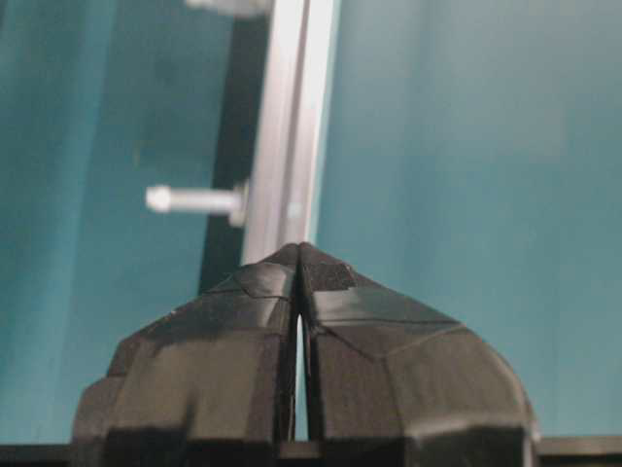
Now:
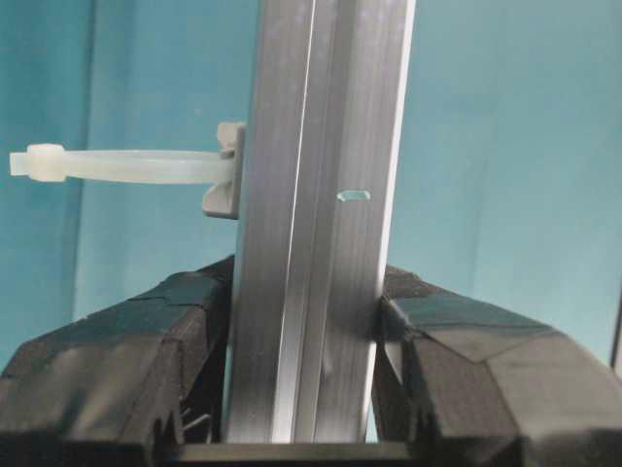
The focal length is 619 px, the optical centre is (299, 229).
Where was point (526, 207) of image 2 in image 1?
[620, 254]
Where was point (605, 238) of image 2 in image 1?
out of view
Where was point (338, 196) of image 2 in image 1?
moved
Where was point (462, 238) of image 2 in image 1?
[526, 308]
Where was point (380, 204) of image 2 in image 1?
moved
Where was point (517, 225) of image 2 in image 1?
[611, 282]
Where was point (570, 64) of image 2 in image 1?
out of view
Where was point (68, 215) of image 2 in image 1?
out of view
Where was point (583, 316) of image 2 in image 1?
out of view
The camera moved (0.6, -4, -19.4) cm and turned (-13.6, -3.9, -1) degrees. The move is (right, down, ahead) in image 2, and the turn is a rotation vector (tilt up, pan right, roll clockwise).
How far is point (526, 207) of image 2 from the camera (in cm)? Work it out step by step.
Match in image 1: (620, 254)
Lens distortion: small
With the camera's turn undone = (620, 254) rotated by (13.6, 3.9, 1) degrees = (683, 110)
Parallax in x = 683 - 526 = 157 px
Pixels from centre = 683 - 299 = 384 px
Depth = (focal length × move right - pixels from centre × move ahead) / parallax = (619 × 0.6 - 384 × (-19.4)) / 157 = (371.4 - (-7449.6)) / 157 = 7821 / 157 = 49.8 cm
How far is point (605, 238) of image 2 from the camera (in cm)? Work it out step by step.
Match in image 1: out of view, so can't triangulate
Depth ≈ 49.9 cm
